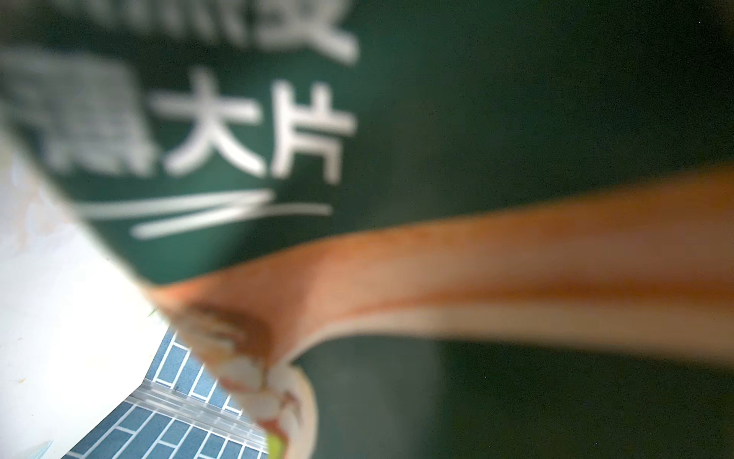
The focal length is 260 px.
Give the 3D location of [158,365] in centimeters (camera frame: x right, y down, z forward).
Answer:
(-45.6, 25.4, 55.0)

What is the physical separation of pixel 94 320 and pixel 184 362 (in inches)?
11.56

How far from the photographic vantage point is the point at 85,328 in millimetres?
311

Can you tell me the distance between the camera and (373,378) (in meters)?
0.07

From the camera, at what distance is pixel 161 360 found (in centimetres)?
55.1

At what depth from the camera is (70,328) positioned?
0.945 feet

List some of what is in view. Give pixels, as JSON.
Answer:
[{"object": "blurred pouch", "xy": [238, 119]}]

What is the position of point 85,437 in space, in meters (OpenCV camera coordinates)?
(-0.534, 0.347, 0.481)

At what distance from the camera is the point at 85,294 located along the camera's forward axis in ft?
0.93

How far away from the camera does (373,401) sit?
0.07 meters

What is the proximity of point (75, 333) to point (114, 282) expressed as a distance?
6.1 cm

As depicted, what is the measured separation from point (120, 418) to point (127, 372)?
0.446 feet

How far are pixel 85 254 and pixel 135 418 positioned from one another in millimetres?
483

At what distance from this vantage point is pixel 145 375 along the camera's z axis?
553mm

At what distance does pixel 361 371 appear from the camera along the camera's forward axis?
7.5cm
